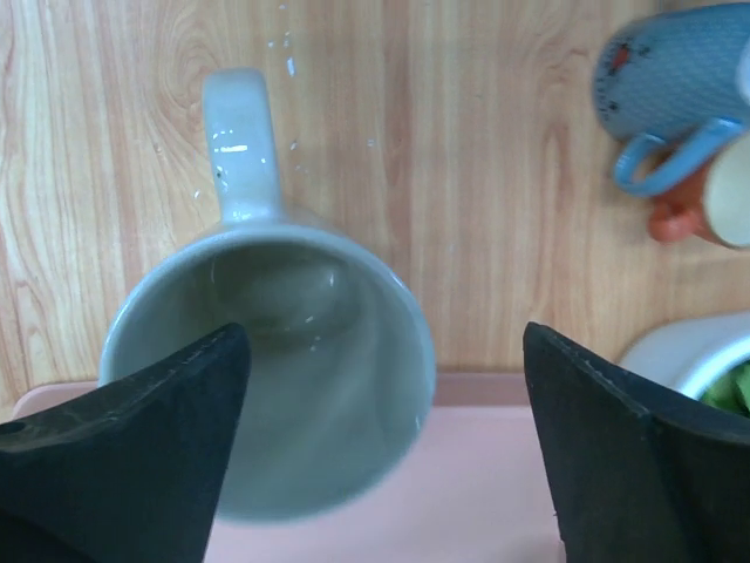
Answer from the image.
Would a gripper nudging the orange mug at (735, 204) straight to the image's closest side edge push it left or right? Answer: right
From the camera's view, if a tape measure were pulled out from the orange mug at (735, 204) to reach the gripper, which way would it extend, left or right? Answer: left
